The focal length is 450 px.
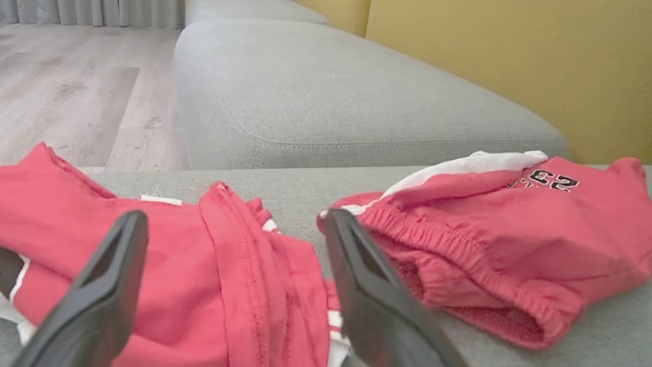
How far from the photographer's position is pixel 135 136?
53.32 inches

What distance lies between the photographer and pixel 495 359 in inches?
9.31

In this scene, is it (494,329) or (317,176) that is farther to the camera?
(317,176)

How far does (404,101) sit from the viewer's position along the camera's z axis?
29.31 inches

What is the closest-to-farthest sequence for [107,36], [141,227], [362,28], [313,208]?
[141,227]
[313,208]
[362,28]
[107,36]

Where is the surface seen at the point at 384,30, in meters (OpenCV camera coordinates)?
(0.185, -0.498, 1.521)

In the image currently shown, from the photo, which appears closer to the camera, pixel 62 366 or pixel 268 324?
pixel 62 366

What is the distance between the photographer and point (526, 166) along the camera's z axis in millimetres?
439

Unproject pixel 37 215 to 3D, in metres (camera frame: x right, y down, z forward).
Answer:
(-0.134, 0.015, 0.187)

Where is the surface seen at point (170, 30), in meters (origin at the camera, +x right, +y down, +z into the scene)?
(-1.122, -1.123, 3.118)

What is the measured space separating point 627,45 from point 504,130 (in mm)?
214

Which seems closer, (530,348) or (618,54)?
(530,348)

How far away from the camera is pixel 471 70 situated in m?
1.095

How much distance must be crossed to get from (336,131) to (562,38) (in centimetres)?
48.3

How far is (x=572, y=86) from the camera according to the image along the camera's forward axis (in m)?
0.843

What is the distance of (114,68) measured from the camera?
206.3 centimetres

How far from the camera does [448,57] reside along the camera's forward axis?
1179 mm

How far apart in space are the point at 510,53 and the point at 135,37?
2.567 metres

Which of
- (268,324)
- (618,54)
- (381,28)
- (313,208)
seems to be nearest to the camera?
(268,324)

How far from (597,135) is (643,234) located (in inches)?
20.62

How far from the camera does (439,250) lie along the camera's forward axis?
0.244 m

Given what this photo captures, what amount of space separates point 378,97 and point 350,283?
26.48 inches

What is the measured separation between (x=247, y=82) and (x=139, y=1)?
297.2 cm
